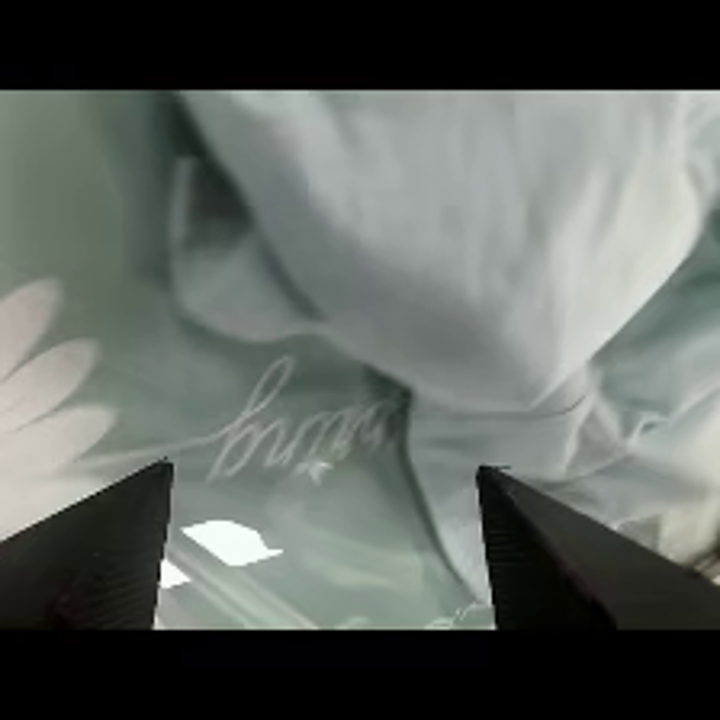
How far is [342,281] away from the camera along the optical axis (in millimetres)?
256

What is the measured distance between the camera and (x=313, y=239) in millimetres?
244

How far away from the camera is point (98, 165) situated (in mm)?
191

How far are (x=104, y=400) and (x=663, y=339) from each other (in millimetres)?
306

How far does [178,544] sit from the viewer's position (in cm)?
23.3

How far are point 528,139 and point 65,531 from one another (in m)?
0.265

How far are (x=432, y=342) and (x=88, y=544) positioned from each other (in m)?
0.215

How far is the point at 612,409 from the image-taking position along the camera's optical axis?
387mm

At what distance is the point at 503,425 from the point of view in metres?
0.341

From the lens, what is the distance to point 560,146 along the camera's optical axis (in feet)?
1.050

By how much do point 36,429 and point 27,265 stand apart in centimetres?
4.1

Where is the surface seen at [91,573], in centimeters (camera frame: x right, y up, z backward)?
(-2.8, -2.3, -8.8)

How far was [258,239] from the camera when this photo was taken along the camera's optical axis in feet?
0.752

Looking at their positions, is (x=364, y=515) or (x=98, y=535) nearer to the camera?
(x=98, y=535)

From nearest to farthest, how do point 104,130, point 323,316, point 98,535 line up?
point 98,535 → point 104,130 → point 323,316

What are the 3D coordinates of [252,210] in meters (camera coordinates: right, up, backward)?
(-0.024, 0.047, -0.226)

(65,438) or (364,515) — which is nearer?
(65,438)

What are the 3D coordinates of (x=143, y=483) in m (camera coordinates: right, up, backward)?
(-0.028, -0.016, -0.112)

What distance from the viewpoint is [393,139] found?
0.259m

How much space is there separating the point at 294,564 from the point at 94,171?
0.487ft

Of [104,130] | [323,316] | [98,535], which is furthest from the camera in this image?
[323,316]

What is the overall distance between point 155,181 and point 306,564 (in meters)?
0.144

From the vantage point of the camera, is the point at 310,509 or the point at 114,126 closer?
the point at 114,126
